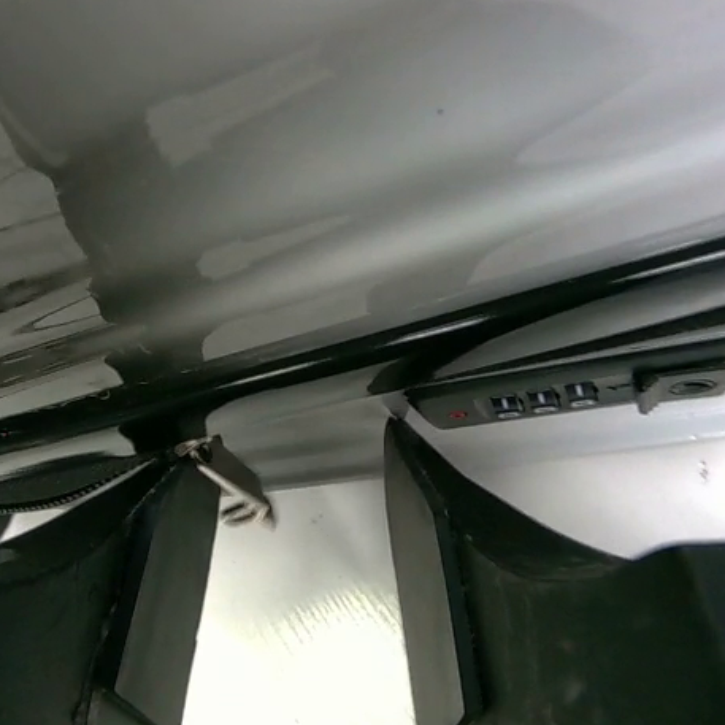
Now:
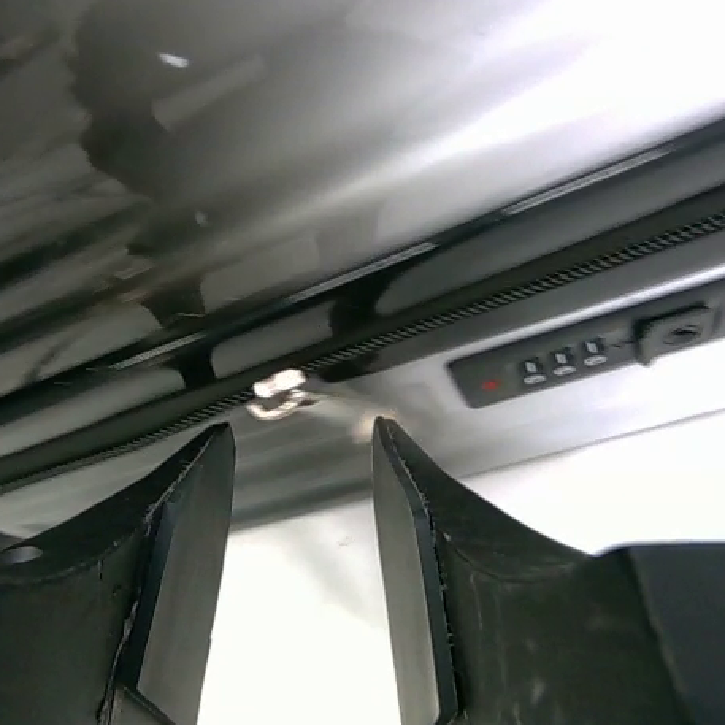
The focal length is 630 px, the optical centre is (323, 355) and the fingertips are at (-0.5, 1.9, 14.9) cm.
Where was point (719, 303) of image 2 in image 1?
out of view
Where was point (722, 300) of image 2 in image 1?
out of view
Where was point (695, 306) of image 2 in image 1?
[712, 362]
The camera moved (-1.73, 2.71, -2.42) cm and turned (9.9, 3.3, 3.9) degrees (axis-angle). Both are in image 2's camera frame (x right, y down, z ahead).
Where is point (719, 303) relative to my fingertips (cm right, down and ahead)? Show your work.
In image 1: out of view, so can't triangulate
Depth ≈ 13.2 cm
Right of the camera = (x - centre x) × depth / focal length = (719 - 323) × 13.2 / 630 = 8.3 cm
Down from the camera = (y - centre y) × depth / focal length = (303 - 355) × 13.2 / 630 = -1.1 cm
From the fingertips = (right, down, depth) - fingertips = (8.3, -1.1, 13.2) - (-0.5, 1.9, 14.9) = (8.8, -3.0, -1.7) cm
Between the fingers? no
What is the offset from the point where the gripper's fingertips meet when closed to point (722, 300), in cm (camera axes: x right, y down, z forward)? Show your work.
In image 1: out of view, so can't triangulate
Depth ≈ 13.2 cm
Right of the camera = (x - centre x) × depth / focal length = (722 - 323) × 13.2 / 630 = 8.4 cm
Down from the camera = (y - centre y) × depth / focal length = (300 - 355) × 13.2 / 630 = -1.2 cm
From the fingertips = (right, down, depth) - fingertips = (8.4, -1.2, 13.2) - (-0.5, 1.9, 14.9) = (8.9, -3.1, -1.7) cm
Between the fingers? no
